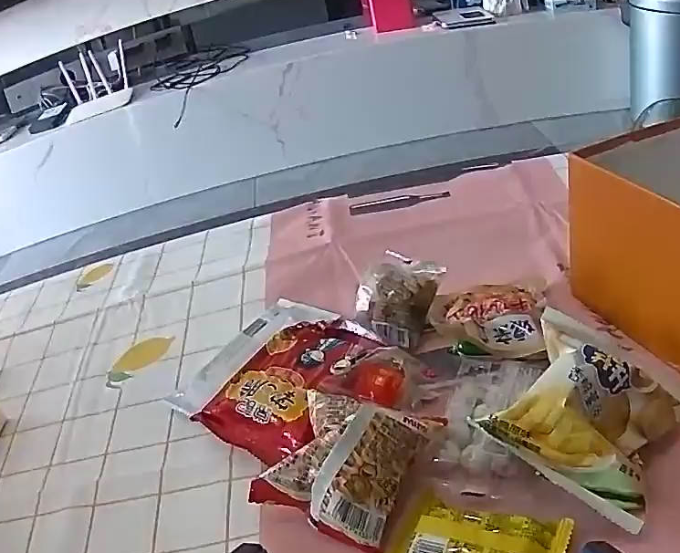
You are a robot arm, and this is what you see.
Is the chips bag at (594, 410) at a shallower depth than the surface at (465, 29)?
yes

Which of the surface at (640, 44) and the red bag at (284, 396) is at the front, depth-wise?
red bag at (284, 396)

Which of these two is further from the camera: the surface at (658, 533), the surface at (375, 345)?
surface at (375, 345)

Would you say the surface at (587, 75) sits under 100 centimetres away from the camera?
no

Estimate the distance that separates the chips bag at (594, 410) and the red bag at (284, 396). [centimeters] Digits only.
19.4

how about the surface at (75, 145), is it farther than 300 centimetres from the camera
no

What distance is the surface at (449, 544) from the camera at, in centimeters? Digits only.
31.8

